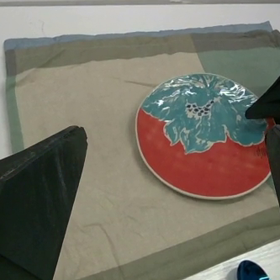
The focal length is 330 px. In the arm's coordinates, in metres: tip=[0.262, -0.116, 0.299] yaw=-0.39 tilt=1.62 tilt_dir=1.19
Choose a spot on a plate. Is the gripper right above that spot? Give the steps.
Plate: at (203, 140)
Where the gripper would land: (127, 279)
Error right in the picture ≈ 0.090 m
Error up in the picture ≈ 0.192 m
Picture right, in the arm's axes = (cos(yaw), sin(yaw)) = (cos(-0.39), sin(-0.39)) = (0.925, -0.380)
Picture up, in the arm's axes = (-sin(yaw), cos(yaw)) = (0.380, 0.925)
Move = error right × picture right + error up × picture up = 0.090 × (0.925, -0.380) + 0.192 × (0.380, 0.925) = (0.156, 0.143) m
Target = tip + move = (0.262, -0.116) + (0.156, 0.143) = (0.418, 0.027) m
Distance to move = √(0.156² + 0.143²) = 0.212 m
Lined up (within 0.02 m)? 0.212 ≥ 0.02, so no
